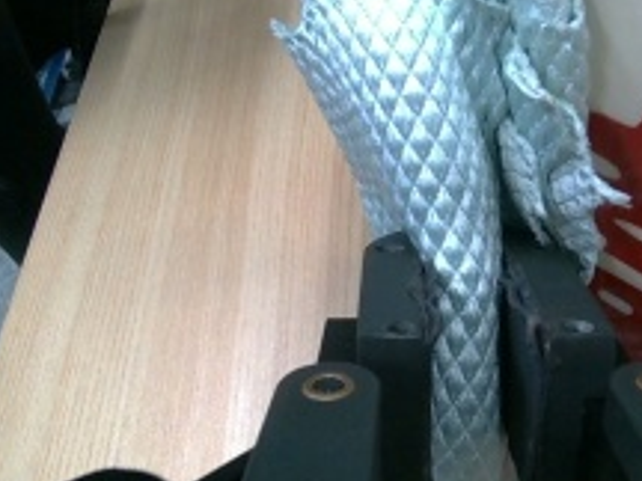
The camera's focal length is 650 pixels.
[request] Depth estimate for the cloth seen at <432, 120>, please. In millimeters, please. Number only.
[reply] 84
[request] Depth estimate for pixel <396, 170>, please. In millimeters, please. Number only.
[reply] 87
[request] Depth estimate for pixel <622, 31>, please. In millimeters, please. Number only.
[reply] 71
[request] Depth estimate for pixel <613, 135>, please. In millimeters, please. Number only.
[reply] 80
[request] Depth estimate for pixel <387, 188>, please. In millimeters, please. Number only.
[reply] 91
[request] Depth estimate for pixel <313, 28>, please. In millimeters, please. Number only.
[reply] 91
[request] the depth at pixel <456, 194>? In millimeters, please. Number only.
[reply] 85
